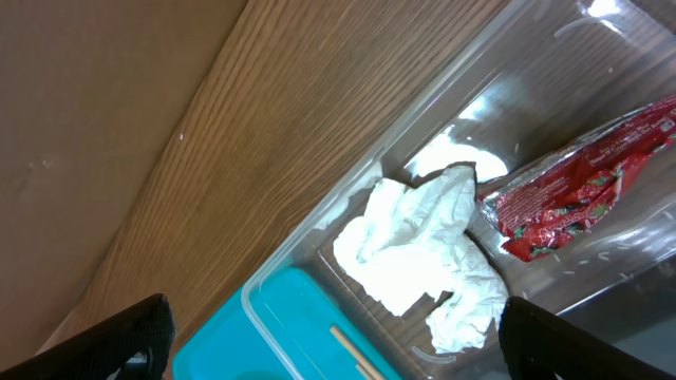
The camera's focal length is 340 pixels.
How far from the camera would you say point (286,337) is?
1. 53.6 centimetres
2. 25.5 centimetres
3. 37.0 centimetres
3
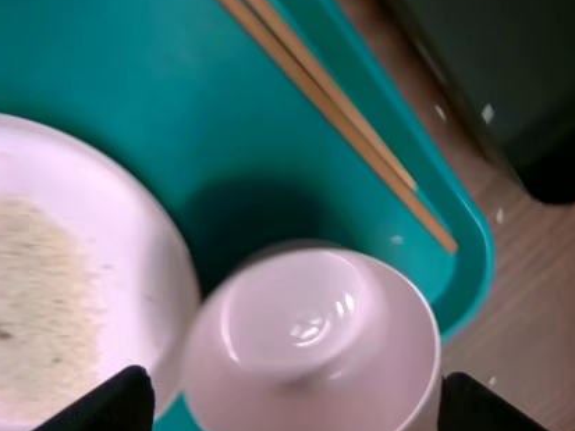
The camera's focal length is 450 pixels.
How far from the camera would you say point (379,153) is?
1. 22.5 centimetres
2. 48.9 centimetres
1
